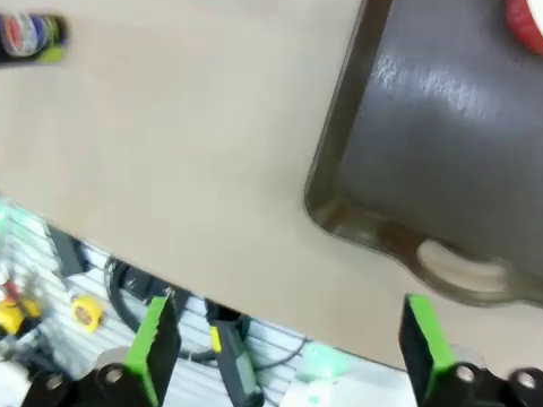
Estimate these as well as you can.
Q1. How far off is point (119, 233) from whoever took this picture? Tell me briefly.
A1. The depth of point (119, 233) is 405 millimetres.

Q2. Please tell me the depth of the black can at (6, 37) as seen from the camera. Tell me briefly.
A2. In camera coordinates, the black can at (6, 37) has a depth of 275 millimetres.

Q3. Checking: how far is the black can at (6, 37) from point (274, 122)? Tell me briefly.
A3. The direct distance between the black can at (6, 37) and point (274, 122) works out to 242 millimetres.

